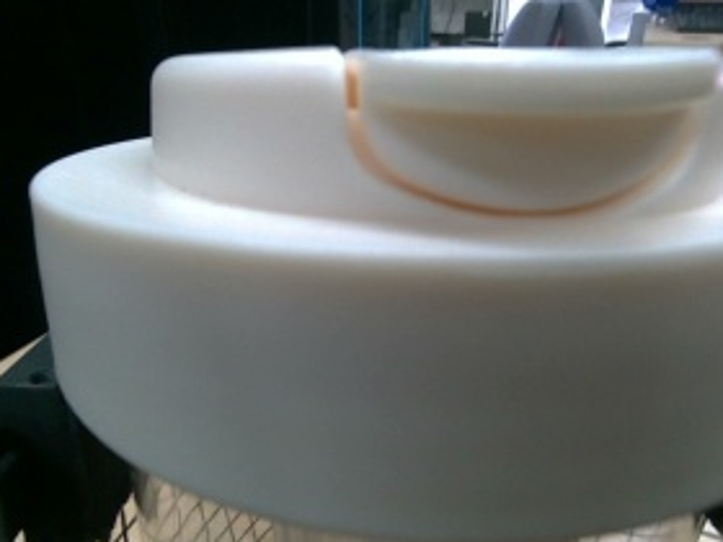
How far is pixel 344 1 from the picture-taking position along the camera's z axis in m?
1.147

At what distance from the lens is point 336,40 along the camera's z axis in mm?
1152

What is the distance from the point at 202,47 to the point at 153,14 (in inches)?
4.52

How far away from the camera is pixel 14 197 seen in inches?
40.30

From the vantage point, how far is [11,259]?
3.425ft

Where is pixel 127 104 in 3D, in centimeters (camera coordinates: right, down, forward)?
(-50.9, -36.2, 119.8)

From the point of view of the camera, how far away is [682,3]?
1.428 meters

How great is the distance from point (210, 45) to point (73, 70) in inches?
10.99

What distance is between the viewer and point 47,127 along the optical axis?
1062 millimetres

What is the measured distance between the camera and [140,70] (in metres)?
1.194

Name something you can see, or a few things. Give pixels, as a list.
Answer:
- lid (445, 331)

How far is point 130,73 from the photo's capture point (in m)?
1.187

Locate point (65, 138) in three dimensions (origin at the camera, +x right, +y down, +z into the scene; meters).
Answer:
(-0.594, -0.267, 1.100)
